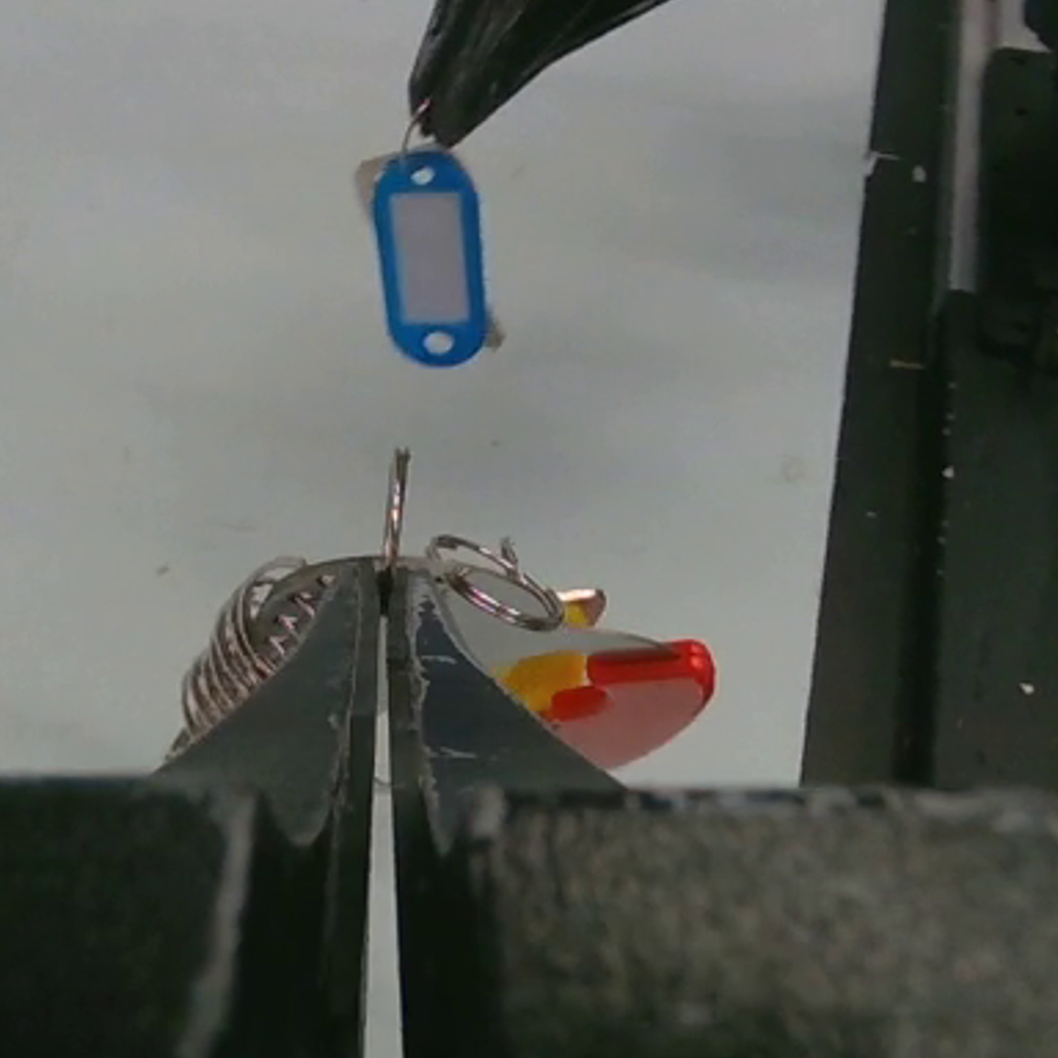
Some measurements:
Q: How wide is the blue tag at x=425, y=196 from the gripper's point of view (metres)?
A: 0.021 metres.
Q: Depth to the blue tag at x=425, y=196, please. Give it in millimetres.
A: 218 millimetres.
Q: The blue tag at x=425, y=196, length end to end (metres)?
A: 0.047 metres.
